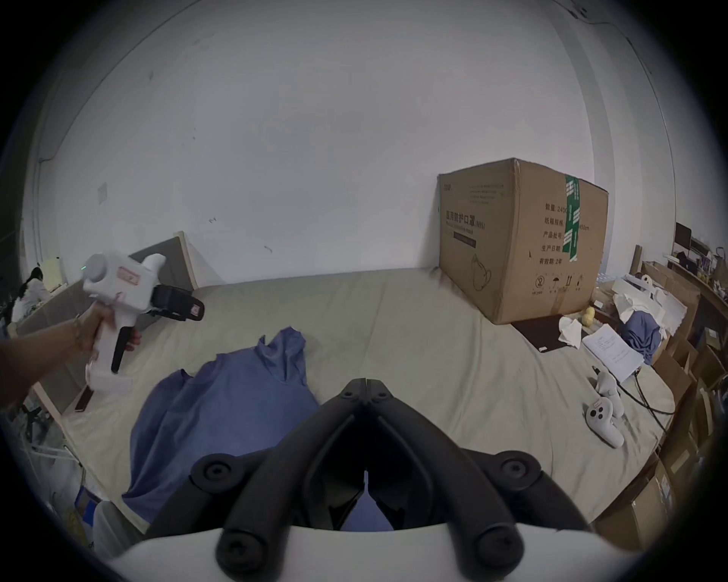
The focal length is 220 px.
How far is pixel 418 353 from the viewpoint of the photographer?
50.9 centimetres

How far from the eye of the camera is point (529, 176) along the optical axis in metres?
0.41

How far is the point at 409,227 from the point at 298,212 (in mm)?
579

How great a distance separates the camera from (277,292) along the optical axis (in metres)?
0.95

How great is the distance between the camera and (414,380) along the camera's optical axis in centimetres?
43.0

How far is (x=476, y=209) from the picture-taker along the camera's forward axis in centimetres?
65.6

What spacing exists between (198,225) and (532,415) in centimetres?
162.6

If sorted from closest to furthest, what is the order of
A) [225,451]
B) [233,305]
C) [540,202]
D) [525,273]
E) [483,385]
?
[225,451]
[483,385]
[540,202]
[525,273]
[233,305]

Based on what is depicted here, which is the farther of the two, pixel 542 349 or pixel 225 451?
pixel 542 349

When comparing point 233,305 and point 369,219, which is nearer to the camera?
point 233,305

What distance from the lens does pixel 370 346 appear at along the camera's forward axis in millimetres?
550

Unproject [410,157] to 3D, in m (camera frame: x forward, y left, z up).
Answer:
(0.923, -0.232, 0.669)

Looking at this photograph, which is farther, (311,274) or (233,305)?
(311,274)

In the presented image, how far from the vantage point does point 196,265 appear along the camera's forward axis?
109.9cm

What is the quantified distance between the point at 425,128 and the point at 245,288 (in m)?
1.24

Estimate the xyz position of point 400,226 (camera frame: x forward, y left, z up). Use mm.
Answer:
(1071, -189, 338)

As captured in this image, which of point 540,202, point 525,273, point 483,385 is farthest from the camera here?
point 525,273

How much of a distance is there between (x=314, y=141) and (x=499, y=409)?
1225mm

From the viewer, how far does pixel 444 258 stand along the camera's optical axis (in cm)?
103.7

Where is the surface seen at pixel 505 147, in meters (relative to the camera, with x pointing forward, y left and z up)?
(0.866, -0.800, 0.814)

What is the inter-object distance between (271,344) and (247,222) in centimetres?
81.0

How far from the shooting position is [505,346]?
0.49 m

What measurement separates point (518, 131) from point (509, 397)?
138.1 cm
